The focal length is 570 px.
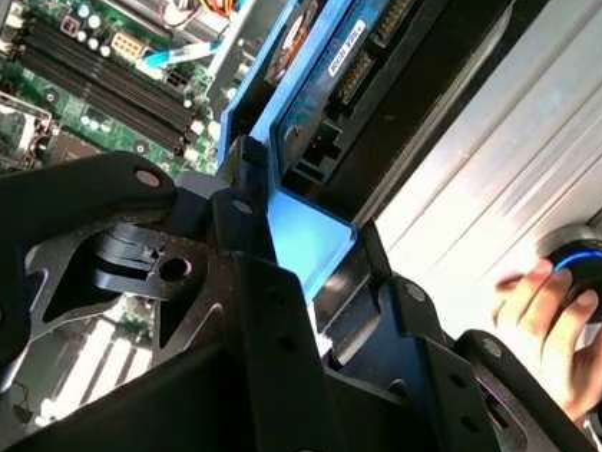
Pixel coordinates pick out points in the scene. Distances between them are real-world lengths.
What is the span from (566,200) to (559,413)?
388mm

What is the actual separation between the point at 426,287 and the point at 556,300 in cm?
10.3

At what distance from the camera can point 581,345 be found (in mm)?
471

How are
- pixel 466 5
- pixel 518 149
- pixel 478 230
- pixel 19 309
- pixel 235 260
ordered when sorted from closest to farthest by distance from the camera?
pixel 19 309 < pixel 235 260 < pixel 466 5 < pixel 518 149 < pixel 478 230

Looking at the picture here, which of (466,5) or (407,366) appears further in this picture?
(466,5)

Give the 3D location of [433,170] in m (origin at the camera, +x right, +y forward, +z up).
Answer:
(0.102, 0.449, 0.043)

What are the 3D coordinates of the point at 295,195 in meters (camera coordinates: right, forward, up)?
(-0.001, 0.146, 0.008)

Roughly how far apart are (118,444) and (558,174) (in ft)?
1.47

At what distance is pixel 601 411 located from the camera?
826mm

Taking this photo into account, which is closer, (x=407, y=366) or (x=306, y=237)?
(x=407, y=366)

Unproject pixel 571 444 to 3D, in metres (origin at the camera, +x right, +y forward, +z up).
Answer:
(0.047, 0.101, -0.038)

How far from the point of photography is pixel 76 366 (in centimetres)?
44.0

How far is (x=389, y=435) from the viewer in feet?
0.28

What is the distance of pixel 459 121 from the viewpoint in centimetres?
43.2

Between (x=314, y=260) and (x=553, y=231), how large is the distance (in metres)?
0.38

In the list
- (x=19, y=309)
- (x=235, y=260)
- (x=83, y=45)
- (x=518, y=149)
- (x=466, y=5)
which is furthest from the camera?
(x=518, y=149)

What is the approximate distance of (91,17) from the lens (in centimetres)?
37.7

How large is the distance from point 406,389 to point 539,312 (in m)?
0.38

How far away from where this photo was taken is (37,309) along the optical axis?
9.0cm

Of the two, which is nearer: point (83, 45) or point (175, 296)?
point (175, 296)

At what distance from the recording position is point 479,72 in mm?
137

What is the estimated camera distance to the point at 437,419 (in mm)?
86
